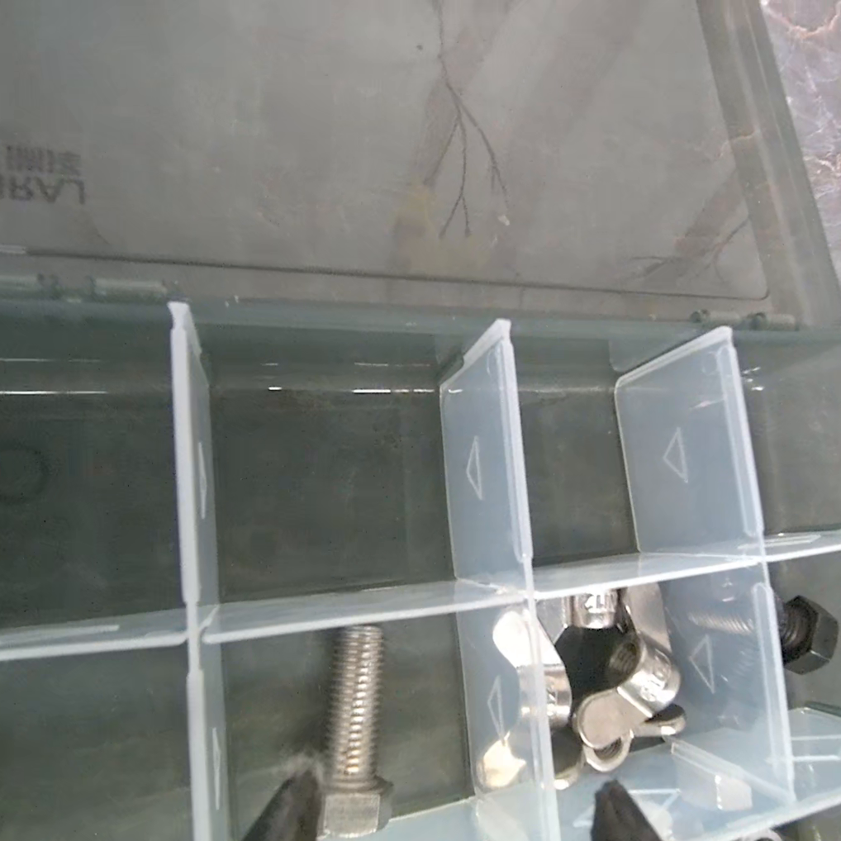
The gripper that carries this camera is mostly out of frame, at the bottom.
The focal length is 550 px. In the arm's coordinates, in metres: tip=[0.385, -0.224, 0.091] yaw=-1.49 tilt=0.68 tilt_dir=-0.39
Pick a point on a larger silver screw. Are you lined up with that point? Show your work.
Larger silver screw: at (357, 803)
Where the gripper would land if lowered vertically: (370, 715)
Error right in the image ~ -0.006 m
Error up in the image ~ -0.019 m
Image right, in the arm's axes = (cos(yaw), sin(yaw)) = (cos(-1.49), sin(-1.49)) = (0.081, -0.997)
Image up, in the arm's axes = (-sin(yaw), cos(yaw)) = (0.997, 0.081)
Move = error right * image right + error up * image up = -0.006 * (0.081, -0.997) + (-0.019) * (0.997, 0.081) = (-0.019, 0.004) m
Goal = tip + move = (0.385, -0.224) + (-0.019, 0.004) = (0.366, -0.220) m
Distance to move = sqrt((-0.019)**2 + 0.004**2) = 0.019 m
Lined up (within 0.02 m)? 0.019 < 0.02, so yes
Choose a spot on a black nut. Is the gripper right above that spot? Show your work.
Black nut: at (809, 628)
Where the gripper would land if lowered vertically: (370, 715)
Error right in the image ~ 0.158 m
Error up in the image ~ 0.016 m
Image right, in the arm's axes = (cos(yaw), sin(yaw)) = (cos(-1.49), sin(-1.49)) = (0.081, -0.997)
Image up, in the arm's axes = (-sin(yaw), cos(yaw)) = (0.997, 0.081)
Move = error right * image right + error up * image up = 0.158 * (0.081, -0.997) + 0.016 * (0.997, 0.081) = (0.029, -0.156) m
Goal = tip + move = (0.385, -0.224) + (0.029, -0.156) = (0.414, -0.380) m
Distance to move = sqrt(0.029**2 + (-0.156)**2) = 0.159 m
Lined up (within 0.02 m)? 0.159 >= 0.02, so no
